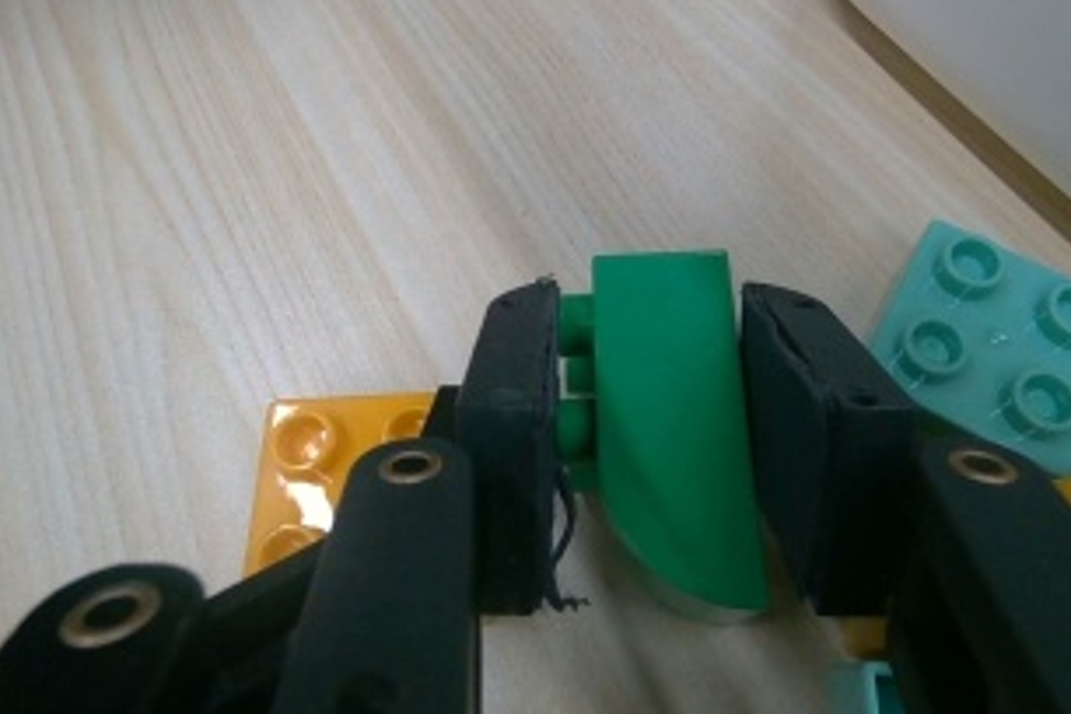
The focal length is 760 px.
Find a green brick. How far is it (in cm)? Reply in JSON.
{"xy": [663, 432], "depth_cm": 9.3}
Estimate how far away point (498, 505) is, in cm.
7.6
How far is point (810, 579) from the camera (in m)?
0.079
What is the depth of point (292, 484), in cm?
10.7
